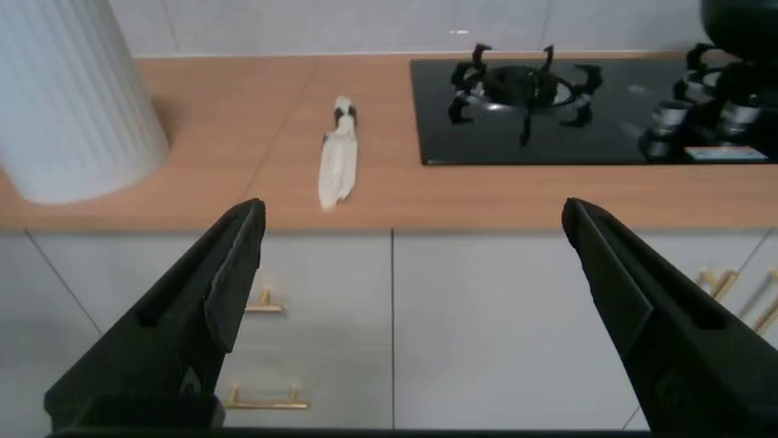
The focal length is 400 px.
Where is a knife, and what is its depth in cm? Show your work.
Position in the image: (337, 161)
Endpoints: (321, 151), (358, 154)
Span in pixels = √((358 - 321)² + (154 - 151)²) = 37 px
True span ≈ 4.6 cm
Distance = focal length × true span / span in pixels = 400 × 4.6 / 37 = 49.7 cm
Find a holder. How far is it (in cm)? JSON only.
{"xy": [73, 104], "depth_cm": 37.2}
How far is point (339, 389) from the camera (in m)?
0.641
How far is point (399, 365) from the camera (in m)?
0.592
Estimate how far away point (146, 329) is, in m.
0.077
